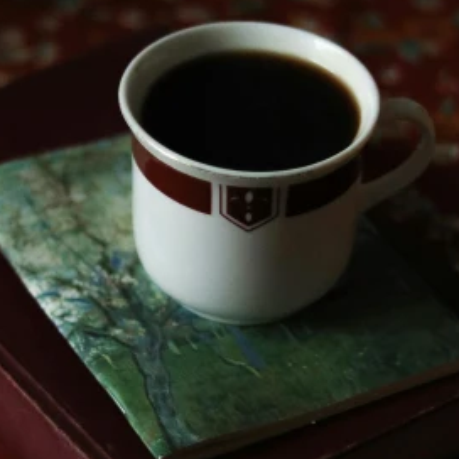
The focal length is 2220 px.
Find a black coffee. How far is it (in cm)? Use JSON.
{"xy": [250, 112], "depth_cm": 70.6}
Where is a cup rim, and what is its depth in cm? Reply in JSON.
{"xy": [233, 172], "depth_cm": 66.3}
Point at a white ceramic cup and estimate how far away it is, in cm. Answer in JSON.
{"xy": [252, 208], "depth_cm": 67.2}
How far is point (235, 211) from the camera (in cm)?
67.3
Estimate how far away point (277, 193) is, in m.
0.669
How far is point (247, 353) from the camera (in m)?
0.693
